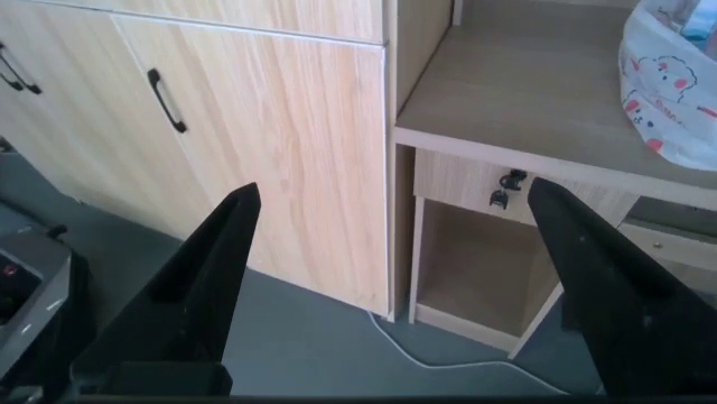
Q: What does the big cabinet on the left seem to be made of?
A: It seems to be made of wood or a wood-look board.
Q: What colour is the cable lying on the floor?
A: The cable is white or light grey.
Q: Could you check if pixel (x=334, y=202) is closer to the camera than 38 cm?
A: no
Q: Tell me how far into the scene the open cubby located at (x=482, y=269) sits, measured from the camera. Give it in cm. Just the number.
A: 98.8
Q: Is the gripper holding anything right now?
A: No, the gripper is open and nothing is between its fingers.
